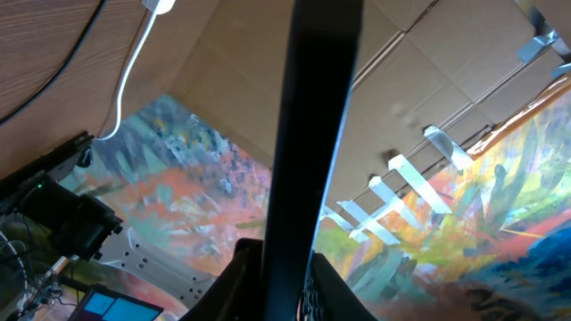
The distance between the lens and the spot at (x=288, y=248) is 62 millimeters.
The distance between the lens and the spot at (x=491, y=160) is 887 millimeters.
Between the spot at (x=268, y=73) and the spot at (x=436, y=290), the more distant from the lens is the spot at (x=436, y=290).
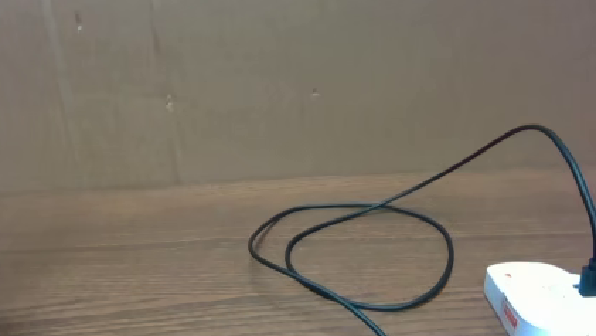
The distance between the lens and the spot at (x=95, y=20) is 566 millimeters.
The distance between the lens and the spot at (x=514, y=90) is 597 millimeters.
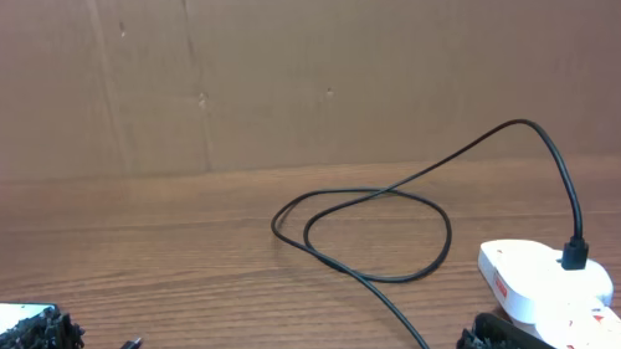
The distance between the lens and the spot at (x=457, y=333) is 324 millimeters.
The distance between the lens and the spot at (x=334, y=50) is 571 millimeters.
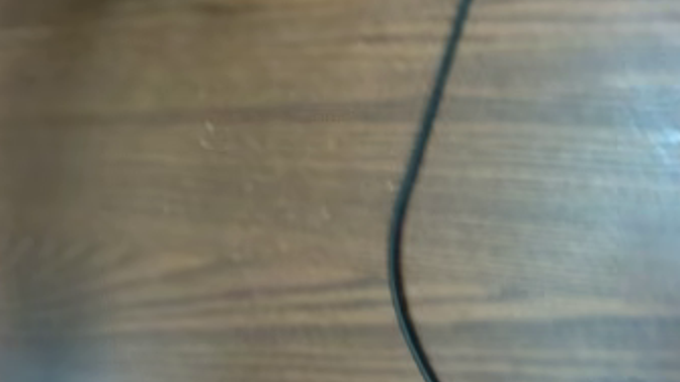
The distance between the lens and the spot at (x=199, y=285) is 407 millimeters.
The distance between the lens and the spot at (x=45, y=122) is 492 millimeters.
